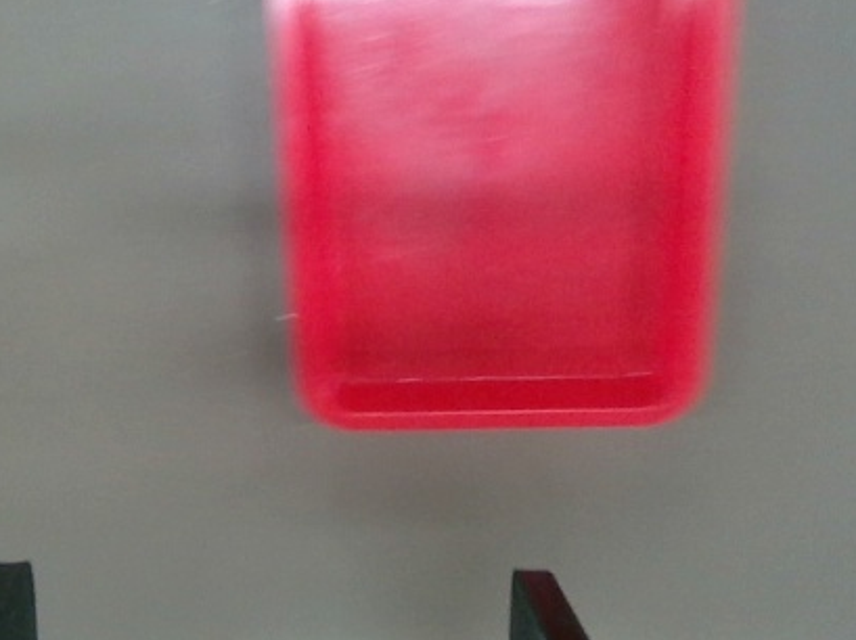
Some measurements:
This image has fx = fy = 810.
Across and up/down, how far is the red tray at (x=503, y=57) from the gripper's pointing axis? Right by 11.9 cm, then up by 16.5 cm
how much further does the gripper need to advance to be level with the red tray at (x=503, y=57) 35.8 cm
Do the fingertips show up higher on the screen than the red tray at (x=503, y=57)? No
